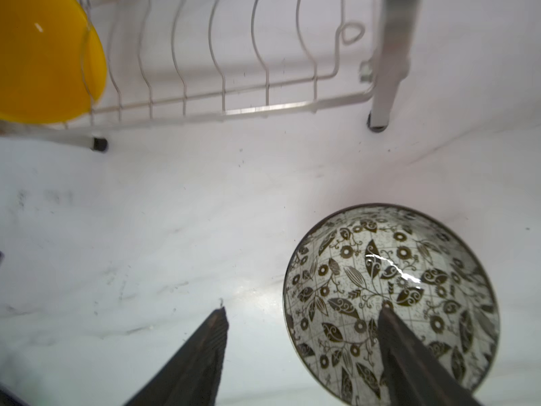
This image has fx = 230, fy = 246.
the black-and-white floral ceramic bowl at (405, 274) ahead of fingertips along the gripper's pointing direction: 68 millimeters.
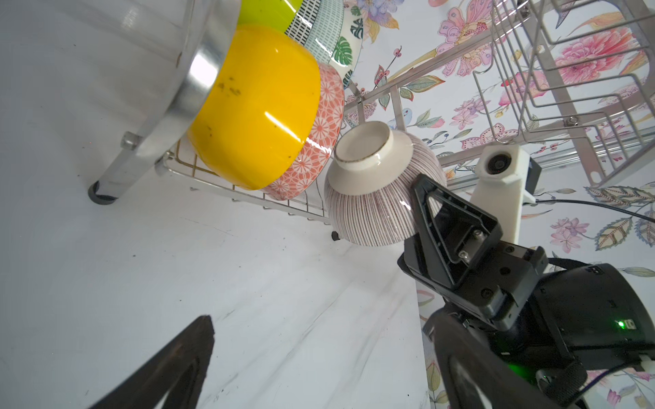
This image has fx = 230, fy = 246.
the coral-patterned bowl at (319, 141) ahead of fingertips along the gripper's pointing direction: 96 millimeters.
